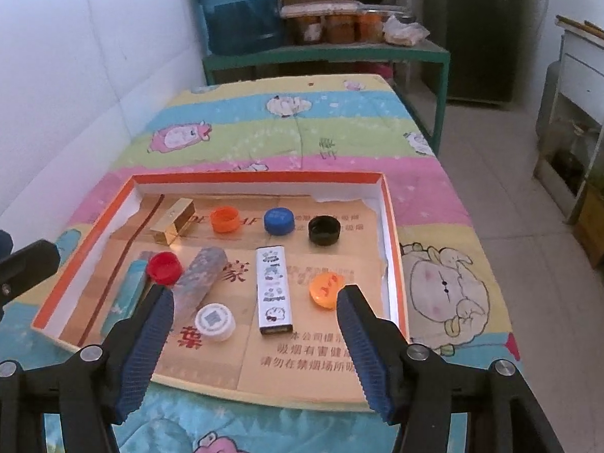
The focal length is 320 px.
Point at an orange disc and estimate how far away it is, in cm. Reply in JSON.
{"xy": [324, 290], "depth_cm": 23.4}
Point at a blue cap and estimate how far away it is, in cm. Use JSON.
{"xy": [278, 220], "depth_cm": 29.9}
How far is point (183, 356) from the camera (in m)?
0.218
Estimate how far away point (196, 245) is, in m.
0.299
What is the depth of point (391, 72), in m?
1.378
